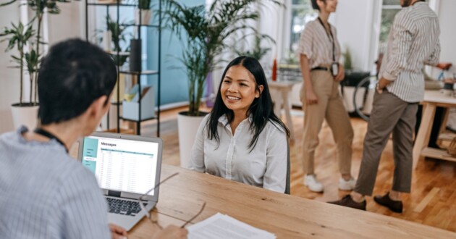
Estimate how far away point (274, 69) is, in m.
5.402
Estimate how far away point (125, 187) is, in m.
1.594
